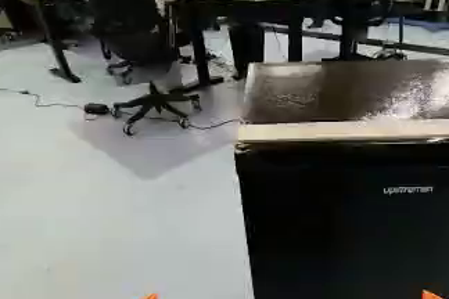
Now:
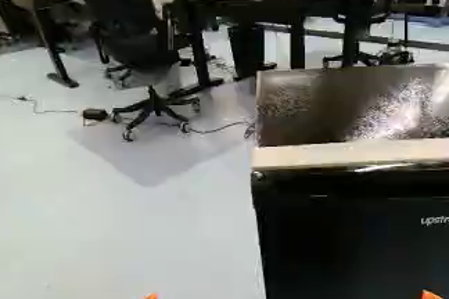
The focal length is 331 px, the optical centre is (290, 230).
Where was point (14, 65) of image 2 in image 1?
[18, 60]
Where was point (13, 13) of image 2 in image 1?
[17, 9]
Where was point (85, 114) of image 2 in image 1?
[86, 108]
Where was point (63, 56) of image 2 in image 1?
[66, 52]
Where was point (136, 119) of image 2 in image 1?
[136, 114]
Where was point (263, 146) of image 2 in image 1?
[249, 123]
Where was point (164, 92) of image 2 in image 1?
[164, 88]
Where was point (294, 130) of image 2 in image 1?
[278, 112]
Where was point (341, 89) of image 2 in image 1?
[324, 79]
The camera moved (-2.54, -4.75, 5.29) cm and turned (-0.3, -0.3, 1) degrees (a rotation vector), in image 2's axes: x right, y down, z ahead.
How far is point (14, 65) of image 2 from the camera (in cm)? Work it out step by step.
Same point in image 1: (18, 60)
Lens distortion: too large to triangulate
Depth ≈ 367.9 cm
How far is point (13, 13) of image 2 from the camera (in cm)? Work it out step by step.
Same point in image 1: (17, 9)
Lens distortion: too large to triangulate
Depth ≈ 456.6 cm
